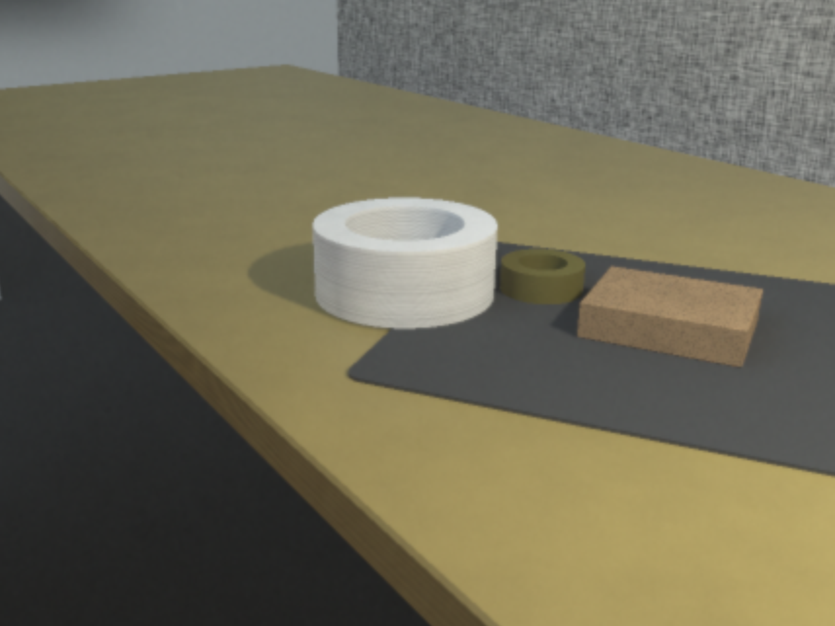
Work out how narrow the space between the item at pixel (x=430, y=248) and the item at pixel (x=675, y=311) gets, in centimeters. ~6 cm.
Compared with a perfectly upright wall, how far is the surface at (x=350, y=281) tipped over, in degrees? ~0°.
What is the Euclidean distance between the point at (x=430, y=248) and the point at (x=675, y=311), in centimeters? ~14 cm.
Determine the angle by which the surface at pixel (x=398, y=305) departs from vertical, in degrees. ~0°.
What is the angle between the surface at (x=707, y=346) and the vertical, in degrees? ~0°.
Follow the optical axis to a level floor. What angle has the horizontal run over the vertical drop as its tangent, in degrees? ~68°.
